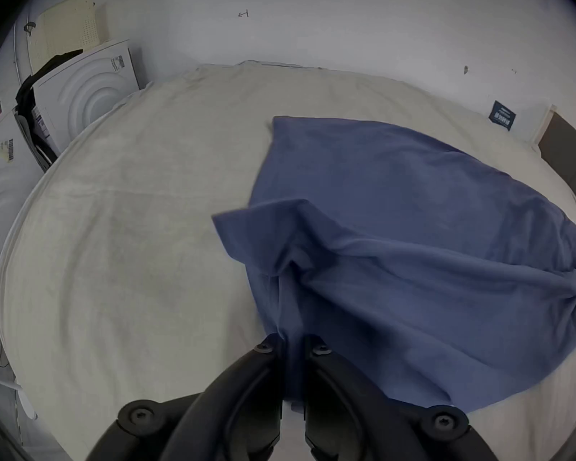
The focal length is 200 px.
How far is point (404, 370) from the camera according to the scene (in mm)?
98

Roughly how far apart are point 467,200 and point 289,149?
214 mm

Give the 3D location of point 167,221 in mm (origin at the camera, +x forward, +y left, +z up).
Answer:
(164, 108, 10)

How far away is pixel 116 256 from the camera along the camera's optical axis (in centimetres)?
14.4

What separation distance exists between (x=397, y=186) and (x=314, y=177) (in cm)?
8.3

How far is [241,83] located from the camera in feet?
1.384

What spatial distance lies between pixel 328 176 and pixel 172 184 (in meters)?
0.160

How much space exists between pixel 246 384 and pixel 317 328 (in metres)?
0.068

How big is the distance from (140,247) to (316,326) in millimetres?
156

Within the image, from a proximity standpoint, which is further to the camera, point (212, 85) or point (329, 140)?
point (212, 85)

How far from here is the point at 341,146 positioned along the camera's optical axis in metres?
0.217

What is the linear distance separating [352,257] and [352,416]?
0.106 meters

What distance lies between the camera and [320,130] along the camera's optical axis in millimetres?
237

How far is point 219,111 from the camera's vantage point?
302mm

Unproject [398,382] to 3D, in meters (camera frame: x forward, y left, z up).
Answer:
(0.094, -0.071, -0.097)

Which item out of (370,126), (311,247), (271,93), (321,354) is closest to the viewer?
(321,354)

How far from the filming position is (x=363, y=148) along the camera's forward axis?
21.4 centimetres

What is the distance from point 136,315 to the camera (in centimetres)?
11.5

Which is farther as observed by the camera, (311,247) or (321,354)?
(311,247)

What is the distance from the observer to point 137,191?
7.51 inches

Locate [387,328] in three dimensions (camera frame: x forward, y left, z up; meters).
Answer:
(0.109, -0.063, -0.062)

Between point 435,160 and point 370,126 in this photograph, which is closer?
point 435,160

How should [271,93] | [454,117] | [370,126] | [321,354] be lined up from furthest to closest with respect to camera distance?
[454,117] > [271,93] > [370,126] > [321,354]
